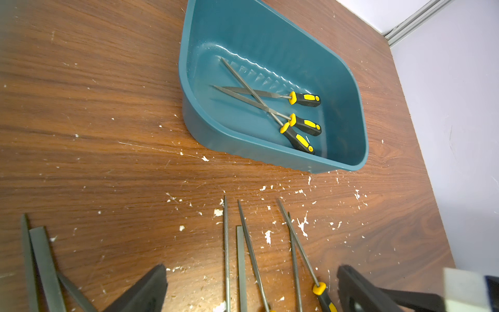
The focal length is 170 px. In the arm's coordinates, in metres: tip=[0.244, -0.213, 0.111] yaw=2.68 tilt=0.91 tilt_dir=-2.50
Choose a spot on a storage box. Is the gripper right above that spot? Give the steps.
Storage box: at (214, 127)
Going straight down, the gripper lands at: (202, 251)
Gap right in the picture ≈ -0.017 m (as if seen from straight overhead; perspective puts the point's pixel right of the landing spot)
Gap up in the picture ≈ 0.090 m
Picture right, in the arm's axes = (cos(yaw), sin(yaw)) = (cos(2.68), sin(2.68)) = (-0.895, 0.445)
Picture up, in the arm's axes = (-sin(yaw), cos(yaw)) = (-0.445, -0.895)
Move = gap right × picture right + gap up × picture up = -0.017 × (-0.895, 0.445) + 0.090 × (-0.445, -0.895) = (-0.025, -0.088) m
Target = tip + move = (0.244, -0.213) + (-0.025, -0.088) = (0.219, -0.301) m
Distance to move = √((-0.025)² + (-0.088)²) = 0.091 m
Lined up (within 0.02 m)? 0.091 ≥ 0.02, so no
